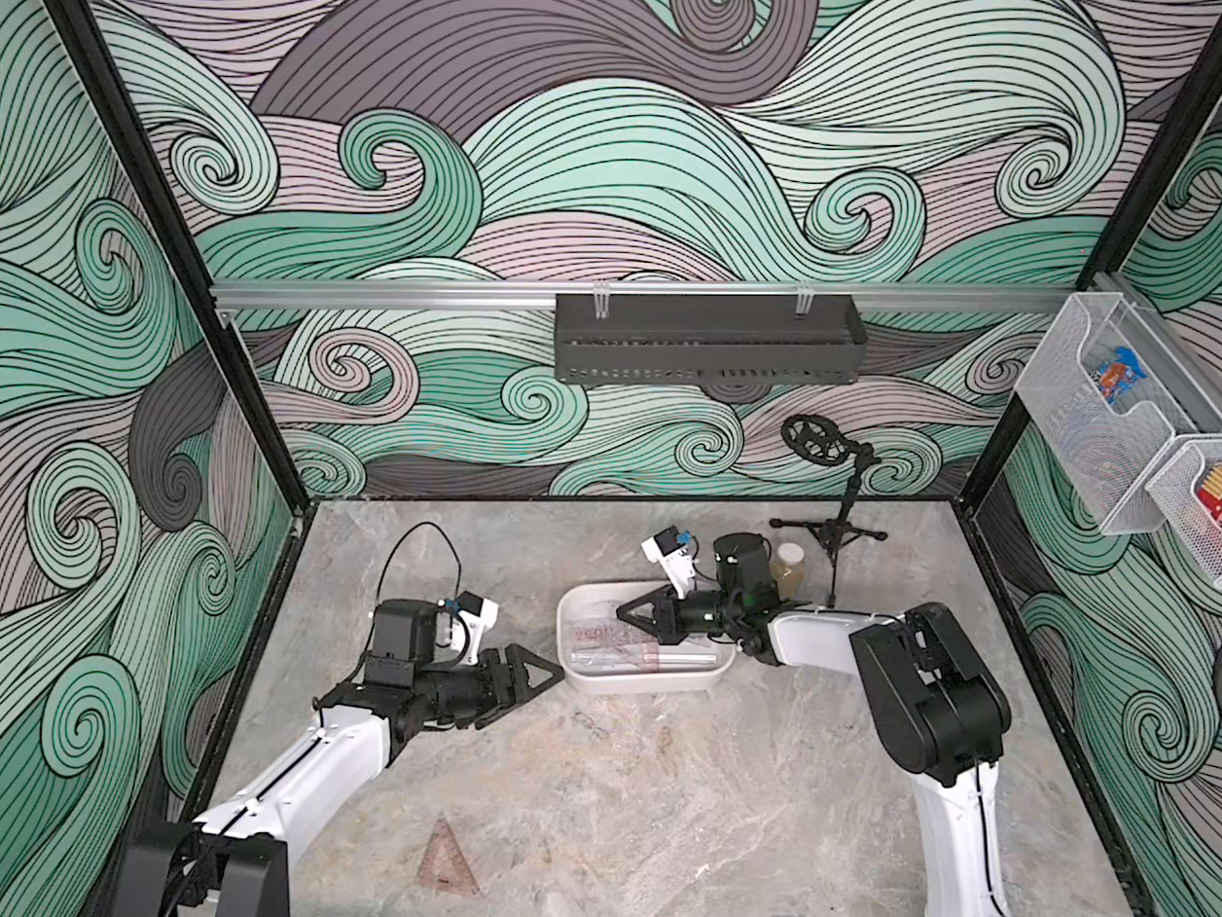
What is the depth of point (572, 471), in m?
1.24
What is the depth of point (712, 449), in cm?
121.2
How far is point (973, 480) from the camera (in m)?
1.24
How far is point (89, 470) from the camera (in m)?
0.78
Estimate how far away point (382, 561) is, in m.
1.15
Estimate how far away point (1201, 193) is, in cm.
80.1
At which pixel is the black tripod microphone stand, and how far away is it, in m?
(822, 441), 0.980 m
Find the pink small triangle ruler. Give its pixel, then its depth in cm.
(445, 863), 84.6 cm
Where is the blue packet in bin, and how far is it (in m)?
(1114, 381), 0.857 m
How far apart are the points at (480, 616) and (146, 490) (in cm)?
45.2
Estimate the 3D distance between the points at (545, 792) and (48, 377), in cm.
71.4
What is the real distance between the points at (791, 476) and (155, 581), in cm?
97.5
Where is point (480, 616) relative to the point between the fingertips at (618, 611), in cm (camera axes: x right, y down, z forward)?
-16.4, -0.8, -17.1
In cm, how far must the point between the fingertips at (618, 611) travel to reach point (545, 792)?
25.8
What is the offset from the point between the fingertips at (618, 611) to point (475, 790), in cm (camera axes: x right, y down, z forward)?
-18.5, 22.3, -8.4
